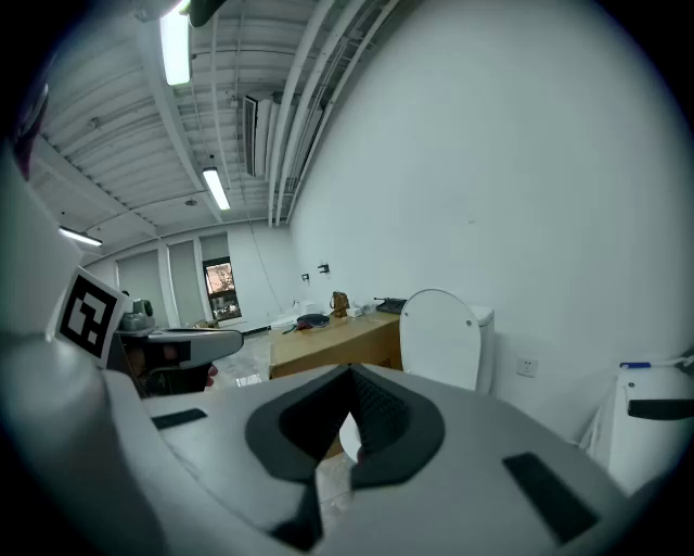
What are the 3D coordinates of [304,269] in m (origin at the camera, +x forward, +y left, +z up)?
(3.204, 0.898, 0.223)

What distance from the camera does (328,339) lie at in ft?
2.537

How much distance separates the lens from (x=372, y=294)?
130.6 cm

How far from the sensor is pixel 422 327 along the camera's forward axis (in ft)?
2.013

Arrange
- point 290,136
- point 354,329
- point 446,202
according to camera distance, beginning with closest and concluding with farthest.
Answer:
point 446,202, point 354,329, point 290,136

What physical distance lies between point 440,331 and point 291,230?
12.662ft

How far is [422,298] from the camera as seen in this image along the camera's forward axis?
609 mm

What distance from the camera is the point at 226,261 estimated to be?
11.311 ft

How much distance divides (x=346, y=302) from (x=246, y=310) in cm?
341.3

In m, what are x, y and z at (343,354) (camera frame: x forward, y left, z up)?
(0.698, 0.027, -0.329)

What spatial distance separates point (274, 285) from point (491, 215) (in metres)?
4.017

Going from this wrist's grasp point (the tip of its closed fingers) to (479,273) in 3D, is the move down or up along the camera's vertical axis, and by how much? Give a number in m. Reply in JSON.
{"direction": "up", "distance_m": 0.086}

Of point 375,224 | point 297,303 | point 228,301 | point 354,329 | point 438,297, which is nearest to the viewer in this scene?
point 438,297

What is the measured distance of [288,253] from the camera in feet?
12.624

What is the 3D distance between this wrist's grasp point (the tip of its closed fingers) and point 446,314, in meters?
0.537

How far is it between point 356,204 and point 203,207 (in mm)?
3464

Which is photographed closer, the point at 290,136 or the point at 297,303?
the point at 290,136

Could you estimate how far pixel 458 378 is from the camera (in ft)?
1.537

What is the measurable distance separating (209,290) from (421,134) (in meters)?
4.717

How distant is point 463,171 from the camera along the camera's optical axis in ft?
1.712

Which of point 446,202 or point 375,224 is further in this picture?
point 375,224

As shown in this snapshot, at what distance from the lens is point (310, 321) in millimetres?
1056

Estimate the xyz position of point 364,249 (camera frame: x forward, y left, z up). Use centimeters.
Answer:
(127.8, -12.5, 25.1)

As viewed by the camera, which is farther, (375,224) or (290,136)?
(290,136)

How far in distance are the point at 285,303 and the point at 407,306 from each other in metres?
3.626

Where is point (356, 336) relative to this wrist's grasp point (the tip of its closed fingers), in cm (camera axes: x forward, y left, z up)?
(63.1, -4.0, -20.2)

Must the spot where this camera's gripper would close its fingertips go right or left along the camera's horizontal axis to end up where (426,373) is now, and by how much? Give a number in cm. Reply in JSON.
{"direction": "right", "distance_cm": 33.3}
